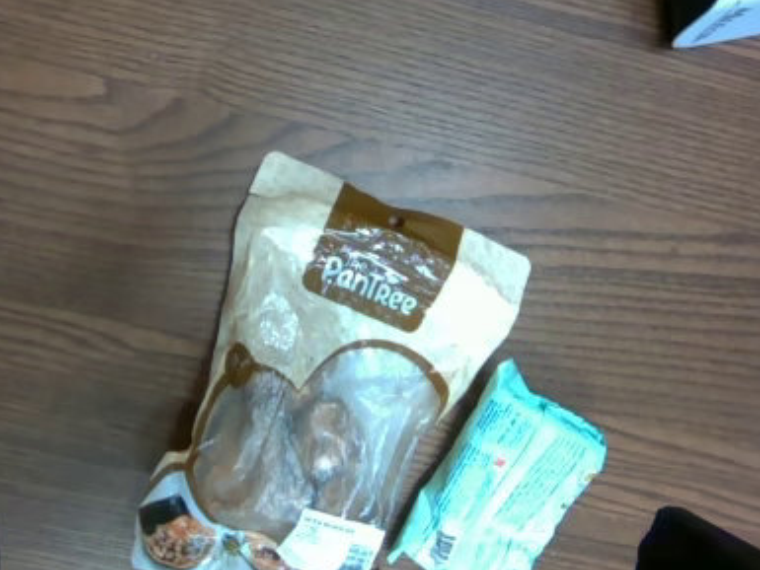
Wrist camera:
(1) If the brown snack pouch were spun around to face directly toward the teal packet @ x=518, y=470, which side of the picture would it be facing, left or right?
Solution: right
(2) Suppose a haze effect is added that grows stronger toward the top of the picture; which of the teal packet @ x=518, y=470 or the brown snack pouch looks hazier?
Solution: the brown snack pouch
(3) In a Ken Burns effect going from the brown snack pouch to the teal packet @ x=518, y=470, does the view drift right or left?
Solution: right
